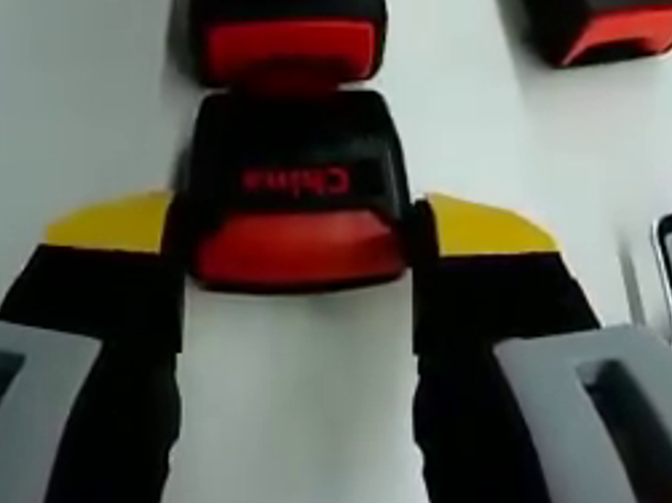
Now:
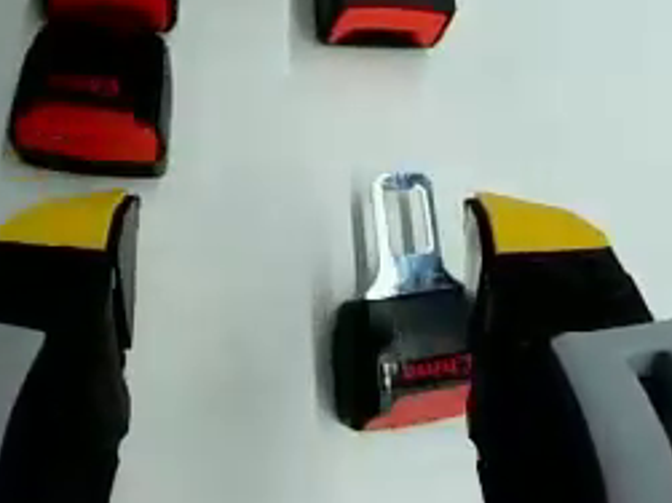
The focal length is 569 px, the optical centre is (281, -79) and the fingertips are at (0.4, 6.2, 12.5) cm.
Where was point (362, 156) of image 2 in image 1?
[629, 194]
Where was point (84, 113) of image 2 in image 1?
[304, 223]
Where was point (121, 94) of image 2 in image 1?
[349, 189]
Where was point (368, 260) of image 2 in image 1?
[645, 315]
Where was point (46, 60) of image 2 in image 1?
[232, 151]
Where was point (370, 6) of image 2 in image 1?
[614, 14]
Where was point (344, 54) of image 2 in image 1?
[579, 75]
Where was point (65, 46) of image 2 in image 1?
[251, 127]
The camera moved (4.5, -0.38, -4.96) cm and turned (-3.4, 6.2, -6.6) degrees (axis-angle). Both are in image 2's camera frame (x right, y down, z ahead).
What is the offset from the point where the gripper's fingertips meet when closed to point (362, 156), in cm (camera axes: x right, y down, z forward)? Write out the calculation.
Same point in image 1: (629, 194)
Lens distortion: too large to triangulate
Depth by eye: about 19.2 cm
Right of the camera: about 2.9 cm
Down from the camera: about 8.5 cm
From the fingertips = (right, down, depth) - fingertips = (2.9, 8.5, 19.2) - (0.4, 6.2, 12.5) = (2.5, 2.3, 6.7) cm
Between the fingers? no
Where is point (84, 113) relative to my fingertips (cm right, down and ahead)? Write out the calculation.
Same point in image 1: (304, 223)
Lens distortion: too large to triangulate
Depth by eye: about 15.8 cm
Right of the camera: about -6.0 cm
Down from the camera: about 5.8 cm
From the fingertips = (right, down, depth) - fingertips = (-6.0, 5.8, 15.8) - (0.4, 6.2, 12.5) = (-6.4, -0.4, 3.3) cm
Between the fingers? no
